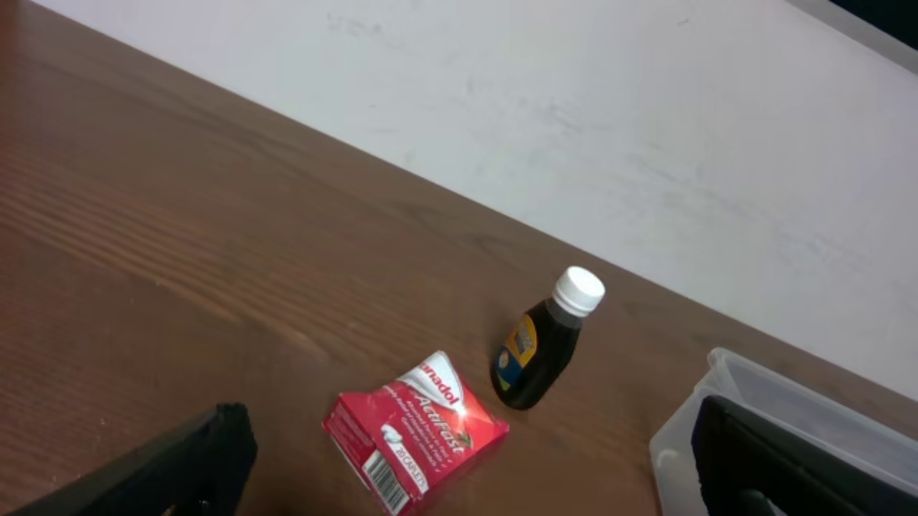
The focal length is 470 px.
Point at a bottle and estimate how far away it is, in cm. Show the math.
Position in the image: (537, 350)
Endpoints: (521, 318), (571, 354)
Span in pixels = sqrt((571 - 521)^2 + (354 - 318)^2) = 62 px
Physical span: about 4.2 cm
Depth = focal length * physical span / span in pixels = 470 * 4.2 / 62 = 31.8 cm
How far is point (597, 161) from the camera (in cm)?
57.7
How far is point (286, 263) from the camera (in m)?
0.372
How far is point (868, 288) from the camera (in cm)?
62.8
